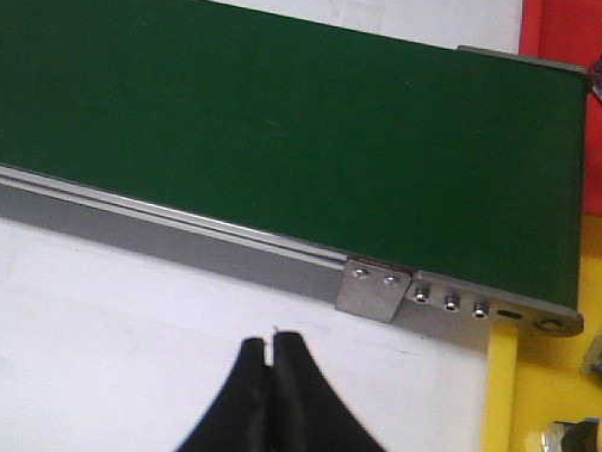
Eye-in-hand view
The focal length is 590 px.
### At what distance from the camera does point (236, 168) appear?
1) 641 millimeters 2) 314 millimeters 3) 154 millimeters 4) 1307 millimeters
2) 314 millimeters

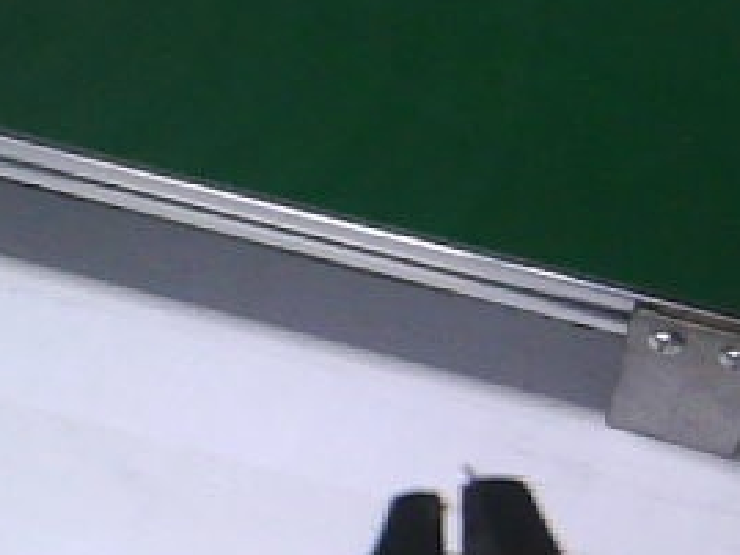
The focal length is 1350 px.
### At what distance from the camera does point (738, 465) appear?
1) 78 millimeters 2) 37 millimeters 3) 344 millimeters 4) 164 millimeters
3) 344 millimeters

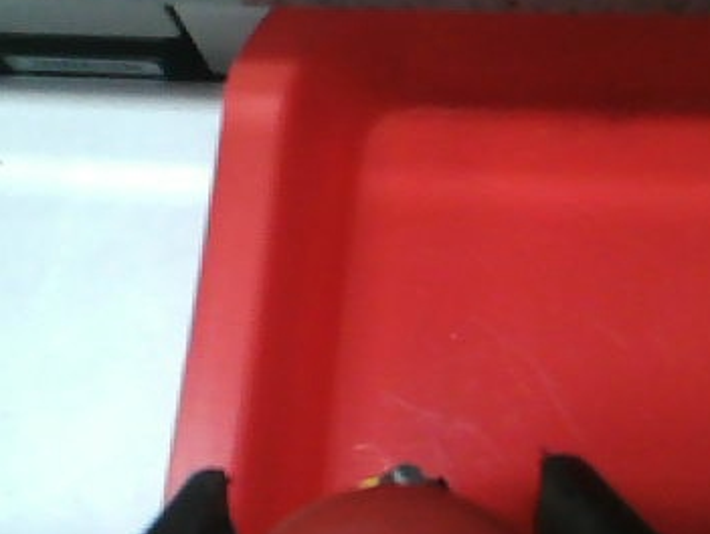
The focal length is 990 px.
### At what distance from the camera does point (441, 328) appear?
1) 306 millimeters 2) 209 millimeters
2) 209 millimeters

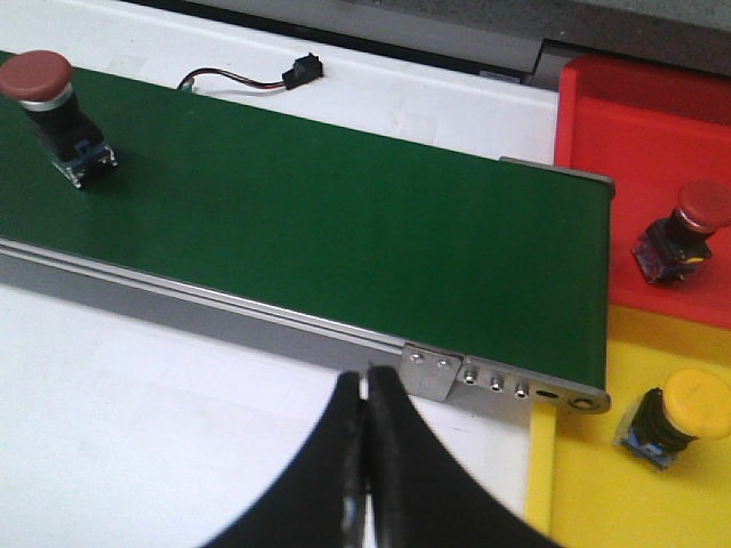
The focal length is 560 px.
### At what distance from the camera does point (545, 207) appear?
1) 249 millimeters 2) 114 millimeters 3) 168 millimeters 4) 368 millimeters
4) 368 millimeters

